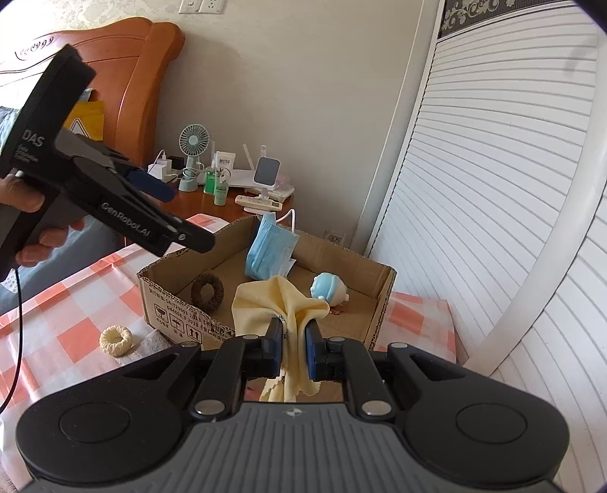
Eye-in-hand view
Find the depth of the blue round plush toy @ (327, 290). Round it. Reply in plain English. -> 38 cm, roughly.
How far does the point at (415, 106) sit from the cream scrunchie @ (115, 339)? Round it. Reply in plain English. -> I'd say 100 cm.
What's the difference between how far the blue face mask @ (269, 250) is and how far the pale yellow cloth @ (273, 307) is from the camera? Round it. Reply in plain English. -> Roughly 25 cm farther from the camera.
Identify whichever of the cream scrunchie @ (115, 339) and the dark brown scrunchie @ (208, 292) lies farther from the camera. Reply in plain English. -> The dark brown scrunchie is further.
Range to the grey cloth @ (151, 343)? Round it. Reply in plain English. -> It's 28 cm away.
Tell me the distance from the camera to the open cardboard box @ (166, 303). Round it. Reply in plain English. -> The open cardboard box @ (166, 303) sits about 27 cm away.
Work out whether the point at (130, 179) or the point at (180, 238) is the more distant one. Reply in plain English. -> Probably the point at (130, 179).
Which is the closer of the two, the point at (260, 125) or the point at (477, 210)? Reply in plain English. -> It looks like the point at (477, 210) is nearer.
